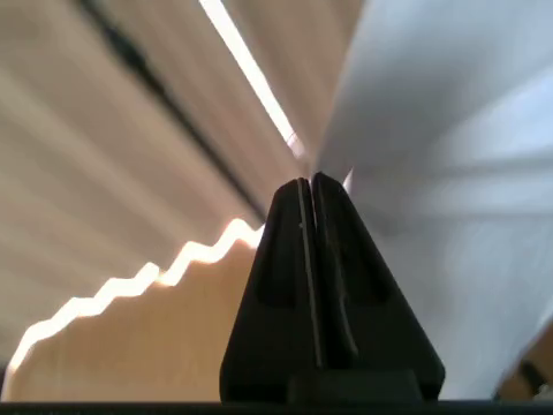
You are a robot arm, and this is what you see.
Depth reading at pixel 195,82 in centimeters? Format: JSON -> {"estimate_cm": 77.4}
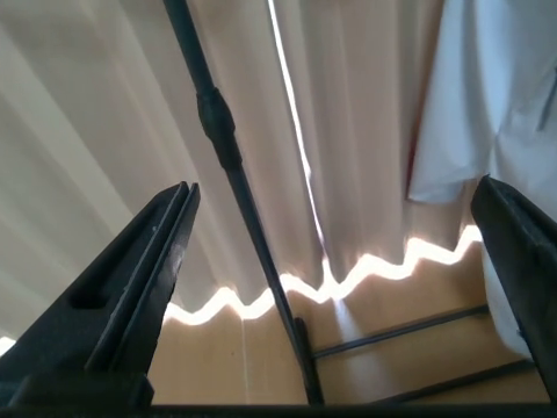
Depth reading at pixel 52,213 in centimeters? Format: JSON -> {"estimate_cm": 80.0}
